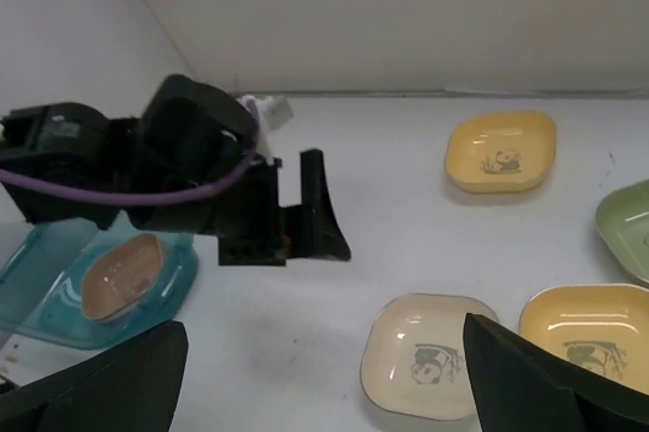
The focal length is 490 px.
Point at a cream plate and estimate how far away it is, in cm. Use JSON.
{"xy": [414, 370], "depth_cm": 54.1}
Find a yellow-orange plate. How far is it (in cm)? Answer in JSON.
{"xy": [617, 330], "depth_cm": 48.9}
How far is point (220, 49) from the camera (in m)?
1.009
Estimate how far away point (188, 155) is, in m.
0.340
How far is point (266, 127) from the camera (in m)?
0.438
